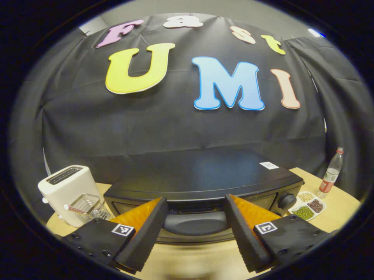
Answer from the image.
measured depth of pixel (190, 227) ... 104 millimeters.
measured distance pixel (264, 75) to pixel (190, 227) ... 796 millimeters.
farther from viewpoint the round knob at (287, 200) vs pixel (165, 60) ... Pixel (165, 60).
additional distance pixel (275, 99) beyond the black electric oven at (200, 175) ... 304 millimeters.
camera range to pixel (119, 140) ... 471 millimeters.
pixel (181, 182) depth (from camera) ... 195 millimeters.
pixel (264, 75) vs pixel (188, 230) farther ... Pixel (264, 75).
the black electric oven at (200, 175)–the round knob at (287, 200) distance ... 176 millimeters.
